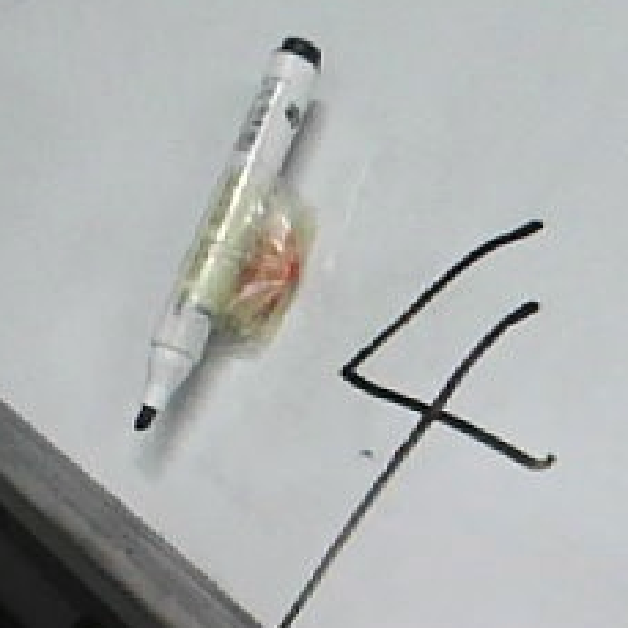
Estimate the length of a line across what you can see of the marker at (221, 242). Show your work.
Actual span ≈ 12.7 cm
Edge pixels: (143, 428), (307, 42)
Span in pixels = √((307 - 143)² + (428 - 42)²) = 419 px
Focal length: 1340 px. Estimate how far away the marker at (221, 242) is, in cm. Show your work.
Depth = focal length × actual span / span in pixels = 1340 × 12.7 / 419 = 40.6 cm
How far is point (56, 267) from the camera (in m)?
0.464
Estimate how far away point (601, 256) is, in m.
0.350
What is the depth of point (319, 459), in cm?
37.4
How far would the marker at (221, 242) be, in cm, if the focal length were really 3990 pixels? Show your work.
Depth = focal length × actual span / span in pixels = 3990 × 12.7 / 419 = 120.9 cm
